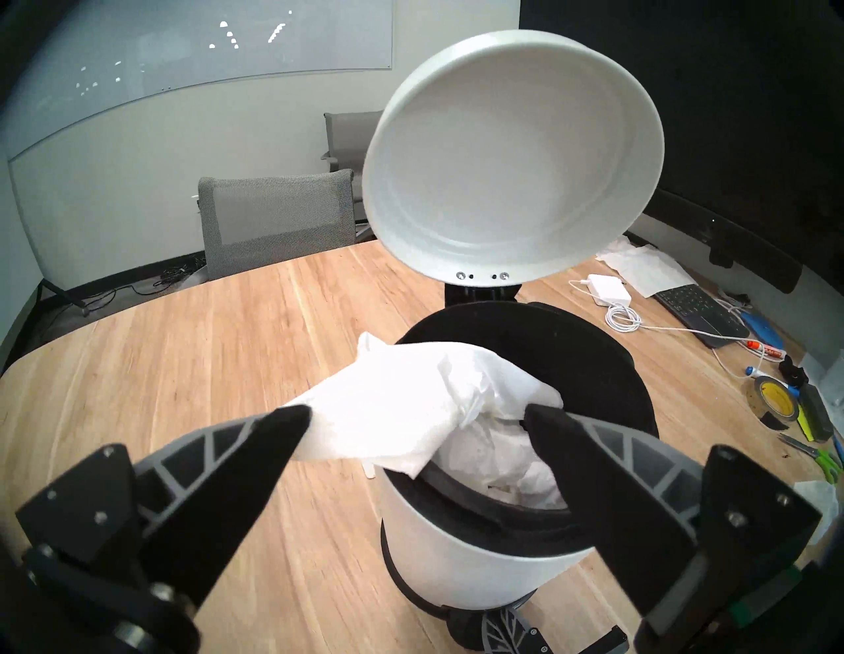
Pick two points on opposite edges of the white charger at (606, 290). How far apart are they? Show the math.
True size ≈ 8.6 cm
Edges: (589, 289), (628, 293)
Apparent size = √((628 - 589)² + (293 - 289)²) = 39 px
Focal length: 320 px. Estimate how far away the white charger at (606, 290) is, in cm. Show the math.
Distance = focal length · true size / apparent size = 320 · 8.6 / 39 = 70.6 cm
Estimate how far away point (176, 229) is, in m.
2.059
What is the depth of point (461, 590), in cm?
18.9
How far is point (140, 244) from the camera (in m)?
1.982
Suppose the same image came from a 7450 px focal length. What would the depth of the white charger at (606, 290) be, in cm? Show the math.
Distance = focal length · true size / apparent size = 7450 · 8.6 / 39 = 1642.8 cm
